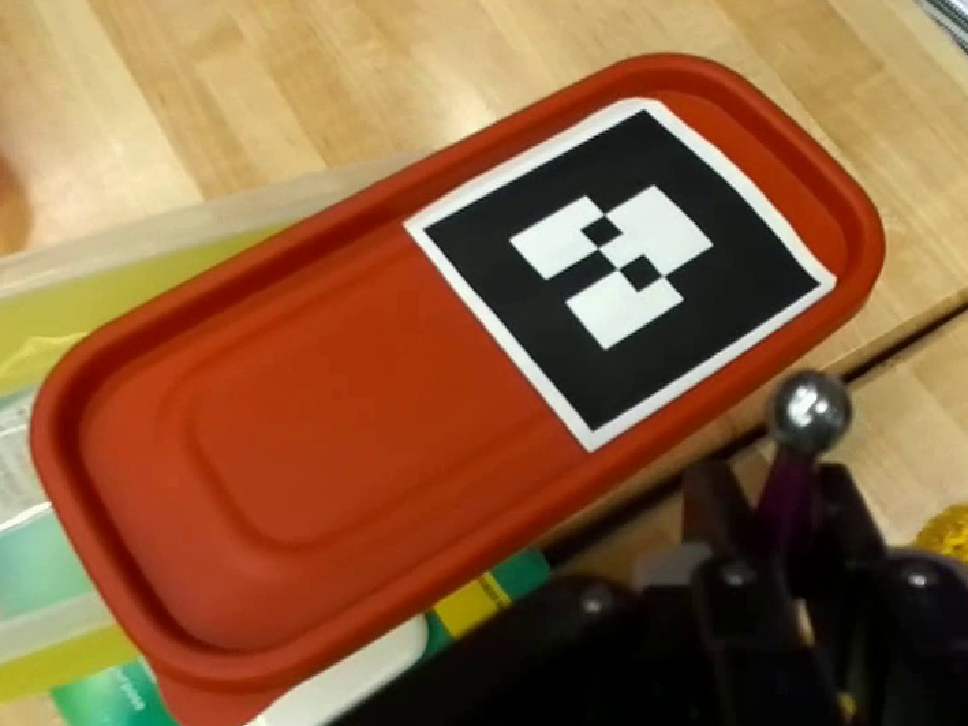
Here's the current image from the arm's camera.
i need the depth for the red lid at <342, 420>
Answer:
267 millimeters from the camera.
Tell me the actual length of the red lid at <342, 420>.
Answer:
Estimated 234 millimeters.
